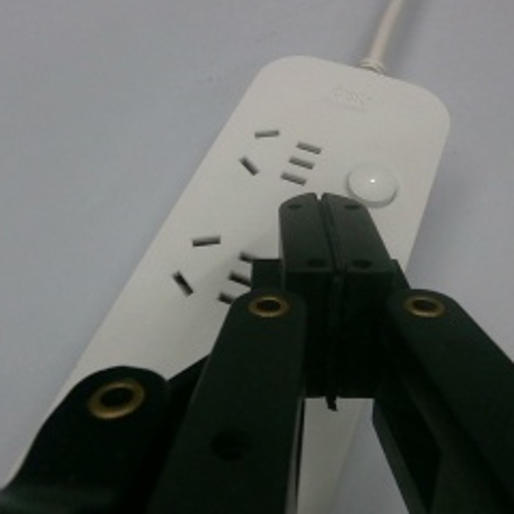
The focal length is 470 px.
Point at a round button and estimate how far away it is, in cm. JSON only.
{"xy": [371, 178], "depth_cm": 14.1}
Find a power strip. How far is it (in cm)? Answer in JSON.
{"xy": [335, 129], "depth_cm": 15.3}
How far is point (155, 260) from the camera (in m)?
0.131
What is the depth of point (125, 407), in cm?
6.0
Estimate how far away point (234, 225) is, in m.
0.136
